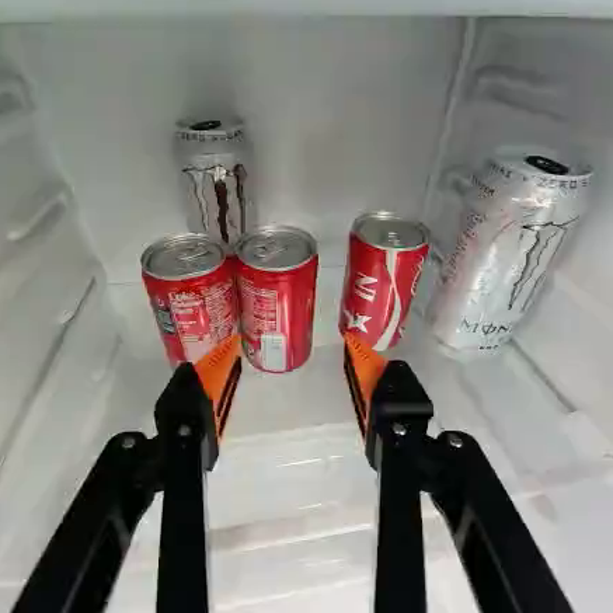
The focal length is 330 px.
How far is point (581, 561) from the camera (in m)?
0.24
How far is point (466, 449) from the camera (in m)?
0.12
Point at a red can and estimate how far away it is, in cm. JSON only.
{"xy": [187, 270], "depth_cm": 20.1}
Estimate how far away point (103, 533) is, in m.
0.09
